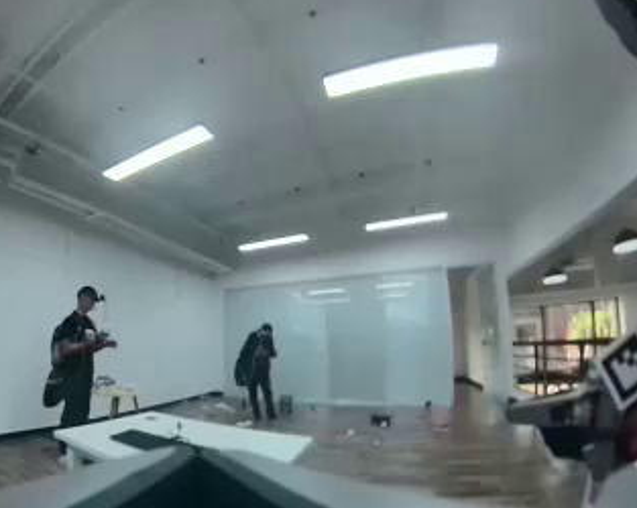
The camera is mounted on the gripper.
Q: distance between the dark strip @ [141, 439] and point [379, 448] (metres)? Close to 2.828 m.
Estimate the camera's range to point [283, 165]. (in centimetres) Maybe 460.5 cm.
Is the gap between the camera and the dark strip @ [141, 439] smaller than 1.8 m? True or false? true
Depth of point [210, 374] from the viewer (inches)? Maybe 221.0 in.
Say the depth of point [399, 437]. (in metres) Close to 3.355 m.
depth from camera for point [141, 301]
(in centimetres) It's roughly 409.7 cm from the lens.
